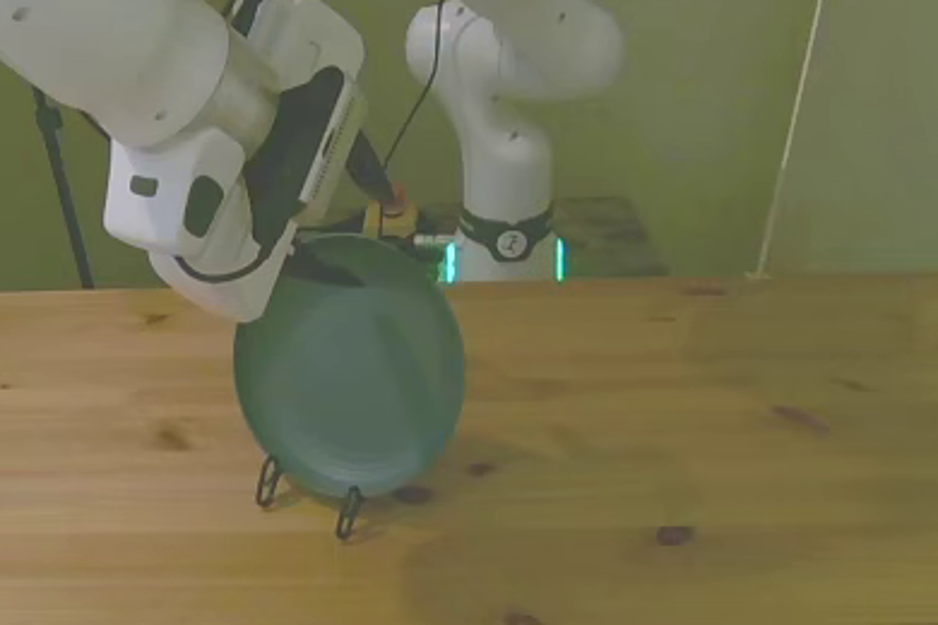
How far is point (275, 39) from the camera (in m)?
0.539
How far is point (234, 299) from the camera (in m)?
0.559
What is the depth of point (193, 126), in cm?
48.1
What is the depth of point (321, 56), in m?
0.570
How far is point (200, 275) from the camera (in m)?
0.526
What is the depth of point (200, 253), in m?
0.520
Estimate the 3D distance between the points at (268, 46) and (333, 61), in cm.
5.5
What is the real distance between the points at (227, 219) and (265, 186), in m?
0.034
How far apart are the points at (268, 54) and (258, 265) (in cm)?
12.3
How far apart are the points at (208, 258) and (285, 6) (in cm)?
15.4
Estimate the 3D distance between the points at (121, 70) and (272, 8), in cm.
14.0
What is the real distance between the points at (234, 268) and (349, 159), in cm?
12.9
